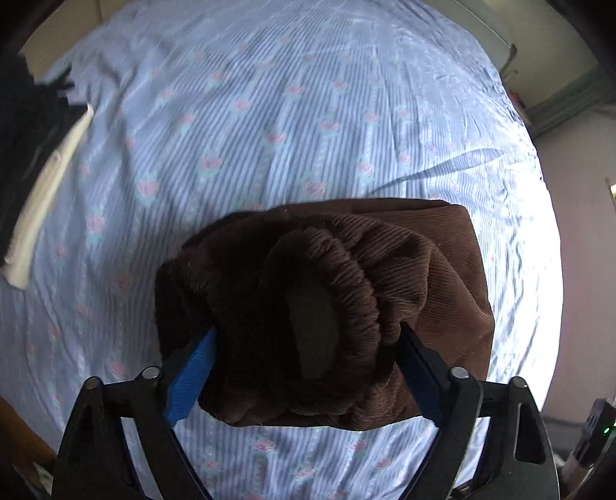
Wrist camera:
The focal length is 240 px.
point column 355, row 366 depth (from camera) ... 95 millimeters
point column 471, row 179 camera distance ... 303 millimeters
3D distance between point column 149, row 241 and point column 355, row 366 ... 189 millimeters
more remote of point column 457, row 180 and point column 156, row 160 ... Point column 457, row 180
3D dist point column 315, row 338 to point column 471, row 179 ... 378 millimeters
point column 315, row 338 distance to camera ... 102 millimeters
range offset point column 437, row 190 behind point column 149, row 241 ... 93 millimeters
point column 437, row 190–point column 156, row 160 distance ... 333 millimeters
